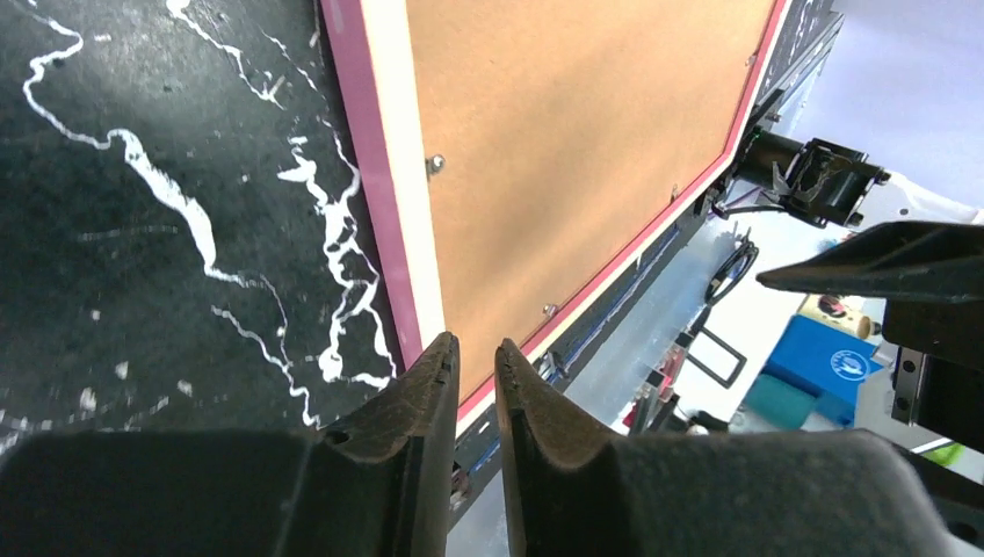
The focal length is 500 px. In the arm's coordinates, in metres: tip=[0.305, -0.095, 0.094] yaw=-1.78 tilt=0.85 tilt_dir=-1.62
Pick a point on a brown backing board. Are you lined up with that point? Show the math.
Brown backing board: pixel (579, 92)
Spot straight below the gripper: (321, 236)
Gap right in the picture ~ 0.151 m
Gap up in the picture ~ 0.012 m
Picture right, in the arm's axes = (cos(yaw), sin(yaw)) = (cos(-1.78), sin(-1.78)) = (-0.208, -0.978)
Picture up, in the arm's axes = (-sin(yaw), cos(yaw)) = (0.978, -0.208)
Move = gap right * picture right + gap up * picture up = 0.151 * (-0.208, -0.978) + 0.012 * (0.978, -0.208) = (-0.020, -0.150) m
Target = tip + move = (0.305, -0.095) + (-0.020, -0.150) = (0.285, -0.245) m
Distance to move = sqrt((-0.020)**2 + (-0.150)**2) = 0.151 m
Lined up (within 0.02 m)? 0.151 >= 0.02, so no
